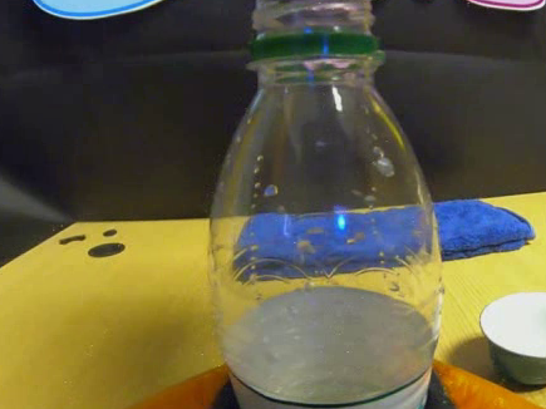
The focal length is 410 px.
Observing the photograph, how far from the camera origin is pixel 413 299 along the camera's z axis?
0.09 m

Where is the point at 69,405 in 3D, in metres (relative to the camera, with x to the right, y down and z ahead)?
(-0.152, 0.166, 0.230)

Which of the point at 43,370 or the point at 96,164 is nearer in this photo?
the point at 43,370

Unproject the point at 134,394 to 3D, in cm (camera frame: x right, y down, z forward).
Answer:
(-10.3, 15.5, 24.8)

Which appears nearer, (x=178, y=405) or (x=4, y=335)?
(x=178, y=405)

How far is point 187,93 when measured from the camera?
0.49m

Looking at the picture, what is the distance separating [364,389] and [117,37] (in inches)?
20.36

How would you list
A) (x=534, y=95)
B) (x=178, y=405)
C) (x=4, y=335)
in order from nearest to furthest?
(x=178, y=405) < (x=4, y=335) < (x=534, y=95)

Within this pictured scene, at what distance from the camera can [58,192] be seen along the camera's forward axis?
569 mm

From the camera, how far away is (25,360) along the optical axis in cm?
27.6

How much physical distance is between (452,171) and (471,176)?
1.31 inches

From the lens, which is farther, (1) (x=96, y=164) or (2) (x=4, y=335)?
(1) (x=96, y=164)

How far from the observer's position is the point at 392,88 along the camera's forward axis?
0.48m

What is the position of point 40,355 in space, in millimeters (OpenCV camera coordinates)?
(-207, 151, 286)

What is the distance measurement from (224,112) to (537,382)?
0.47 metres

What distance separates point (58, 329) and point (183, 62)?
373 mm

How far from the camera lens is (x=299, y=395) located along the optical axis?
9.0 centimetres

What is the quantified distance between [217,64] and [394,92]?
0.751 feet

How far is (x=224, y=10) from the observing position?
0.43m

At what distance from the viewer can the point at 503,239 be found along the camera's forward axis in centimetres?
40.7

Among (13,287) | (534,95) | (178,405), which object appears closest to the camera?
(178,405)

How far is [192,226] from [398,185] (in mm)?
517

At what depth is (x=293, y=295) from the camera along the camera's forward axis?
8.8 centimetres
